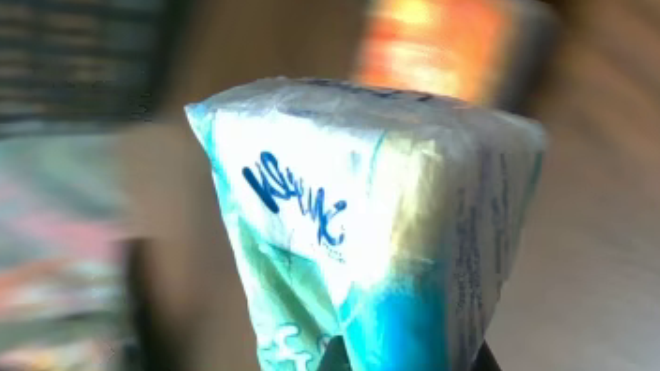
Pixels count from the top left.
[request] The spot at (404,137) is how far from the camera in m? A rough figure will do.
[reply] 0.07 metres
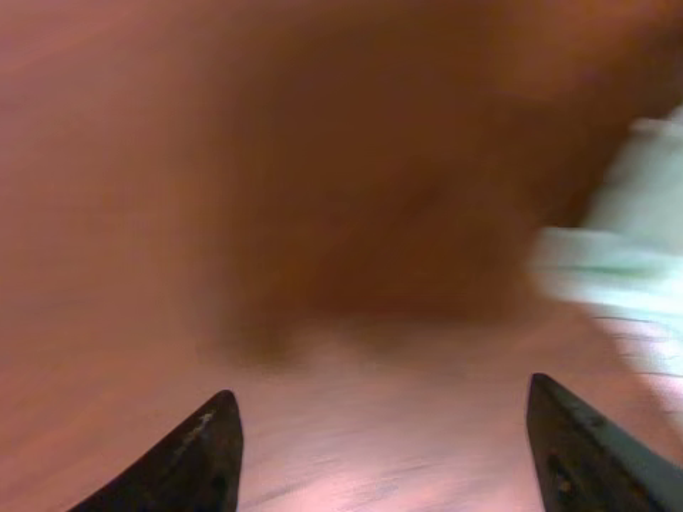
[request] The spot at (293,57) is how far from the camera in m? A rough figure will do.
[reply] 0.12 metres
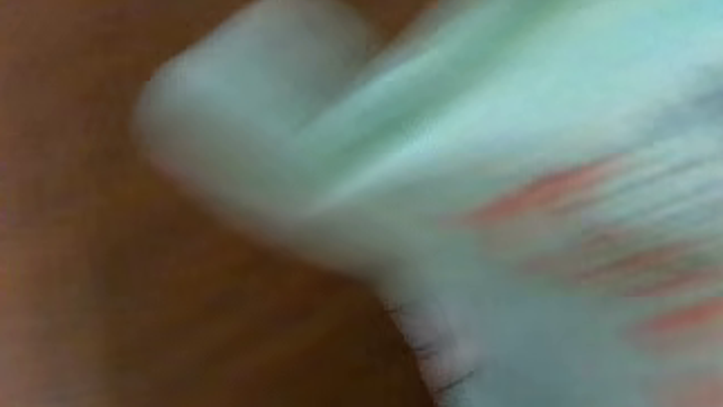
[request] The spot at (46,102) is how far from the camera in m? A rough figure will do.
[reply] 0.09 metres
